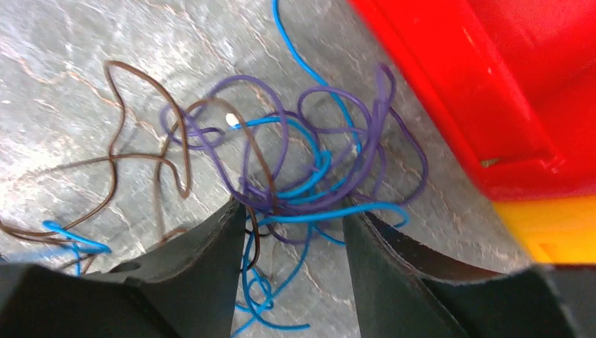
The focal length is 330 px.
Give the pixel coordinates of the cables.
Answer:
(311, 181)

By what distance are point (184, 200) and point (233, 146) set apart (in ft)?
0.122

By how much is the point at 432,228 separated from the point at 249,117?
98 millimetres

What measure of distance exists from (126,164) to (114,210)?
0.026 meters

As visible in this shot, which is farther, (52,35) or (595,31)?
(52,35)

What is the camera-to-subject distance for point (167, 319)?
6.1 cm

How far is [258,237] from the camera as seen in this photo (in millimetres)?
161

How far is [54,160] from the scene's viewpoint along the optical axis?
0.161 m

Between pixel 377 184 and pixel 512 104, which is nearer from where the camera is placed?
pixel 512 104

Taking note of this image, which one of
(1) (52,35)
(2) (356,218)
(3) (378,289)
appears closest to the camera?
(3) (378,289)

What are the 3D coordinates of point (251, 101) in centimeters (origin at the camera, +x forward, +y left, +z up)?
(14.6, 2.0, 3.0)

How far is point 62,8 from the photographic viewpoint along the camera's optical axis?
0.142 meters

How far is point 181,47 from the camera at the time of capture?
14.2 centimetres

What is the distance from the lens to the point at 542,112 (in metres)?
0.123

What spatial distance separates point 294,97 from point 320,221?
0.058 metres

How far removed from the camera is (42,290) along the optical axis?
1.42 inches

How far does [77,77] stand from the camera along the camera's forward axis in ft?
0.490

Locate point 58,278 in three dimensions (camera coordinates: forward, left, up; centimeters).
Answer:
(3.8, 2.8, -1.3)
